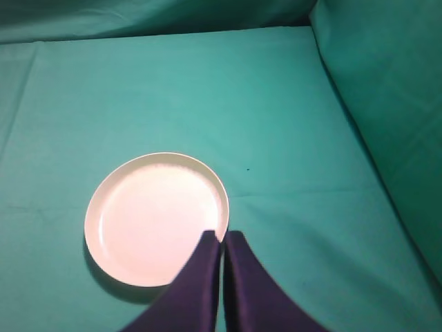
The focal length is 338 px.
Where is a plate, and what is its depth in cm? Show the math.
Pixel: (152, 218)
Edges: (96, 264), (211, 169)
Size in the image = sqrt((211 - 96)^2 + (264 - 169)^2) = 149 px
Actual size: about 18.7 cm
Depth = focal length * actual size / size in the image = 338 * 18.7 / 149 = 42.4 cm
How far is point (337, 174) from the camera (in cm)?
48.9
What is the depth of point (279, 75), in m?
0.591
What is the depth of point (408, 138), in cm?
41.0
